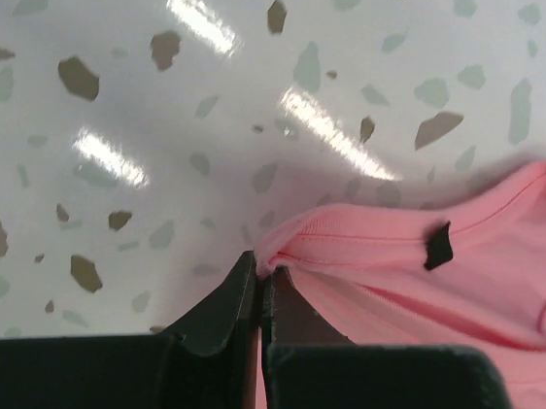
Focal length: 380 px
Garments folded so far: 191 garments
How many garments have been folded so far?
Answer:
191 garments
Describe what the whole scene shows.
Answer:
A dark gripper at the bottom of the view is closed on or near the edge of a pink cloth that has a small black tag. The cloth lies on a glossy pale surface speckled with brown and grey-green patches, and bright lights reflect off it.
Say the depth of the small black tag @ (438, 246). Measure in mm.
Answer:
187mm
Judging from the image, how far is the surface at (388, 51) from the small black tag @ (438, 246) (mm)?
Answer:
98mm
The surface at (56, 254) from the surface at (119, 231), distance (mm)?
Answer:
32mm
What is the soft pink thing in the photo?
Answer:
A piece of pink fabric, possibly a garment
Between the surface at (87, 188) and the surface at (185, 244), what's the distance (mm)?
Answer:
51mm
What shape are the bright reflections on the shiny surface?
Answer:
Long, narrow streaks
